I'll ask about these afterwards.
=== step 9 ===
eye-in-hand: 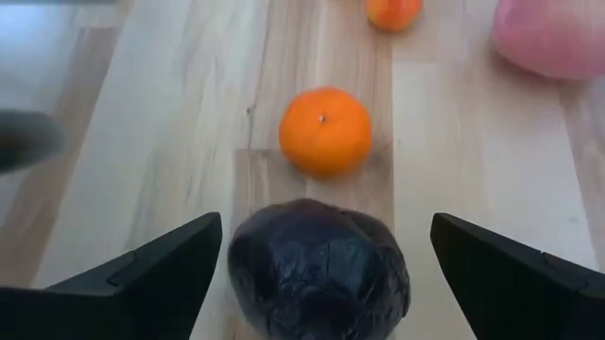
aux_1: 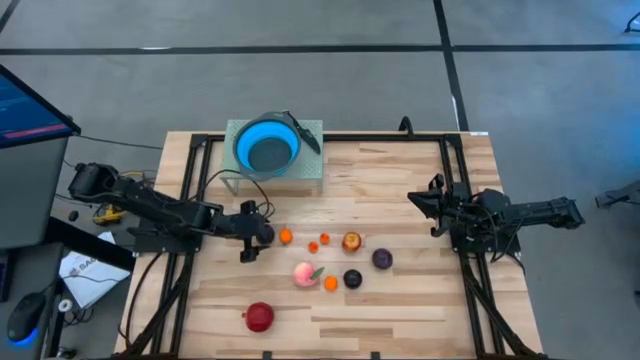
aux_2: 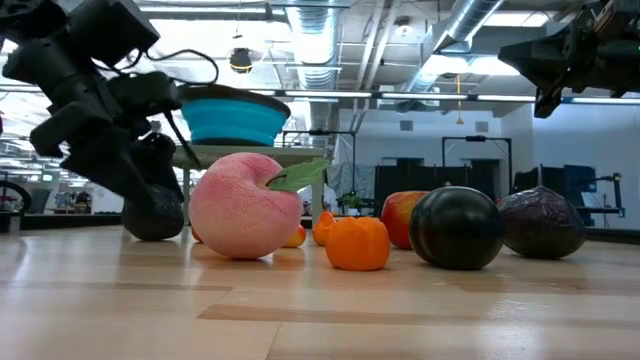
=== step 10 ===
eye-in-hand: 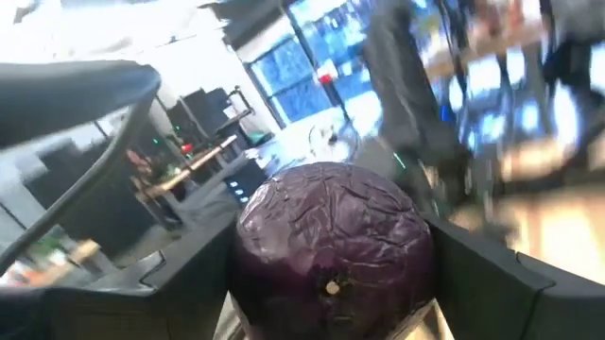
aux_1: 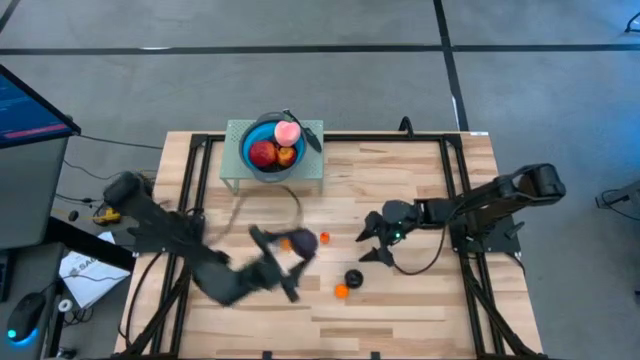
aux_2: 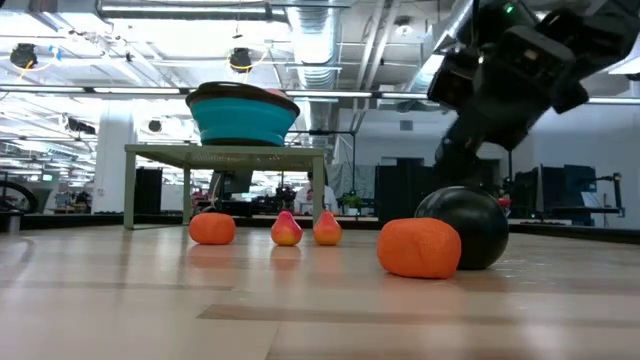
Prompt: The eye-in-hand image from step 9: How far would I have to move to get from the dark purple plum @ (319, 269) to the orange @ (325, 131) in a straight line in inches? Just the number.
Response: 2.5

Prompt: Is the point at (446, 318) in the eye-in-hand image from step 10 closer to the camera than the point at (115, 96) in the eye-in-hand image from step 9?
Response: yes

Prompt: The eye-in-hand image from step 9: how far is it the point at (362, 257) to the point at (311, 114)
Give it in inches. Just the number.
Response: 2.8

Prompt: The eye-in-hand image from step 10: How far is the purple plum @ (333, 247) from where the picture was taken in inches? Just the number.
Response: 3.1

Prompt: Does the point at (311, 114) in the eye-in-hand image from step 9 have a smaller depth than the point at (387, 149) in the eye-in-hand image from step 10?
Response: yes

